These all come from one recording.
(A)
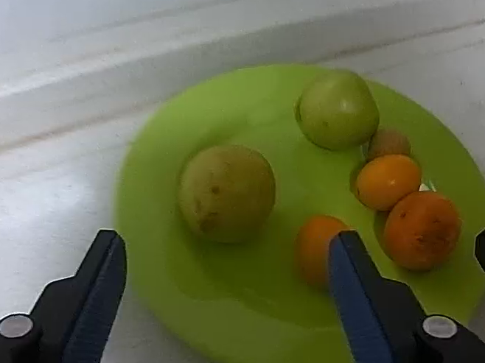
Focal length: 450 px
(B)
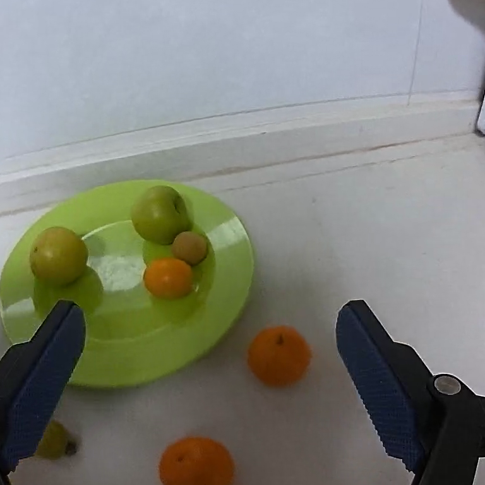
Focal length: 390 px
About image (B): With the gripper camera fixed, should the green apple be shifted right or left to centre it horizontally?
right
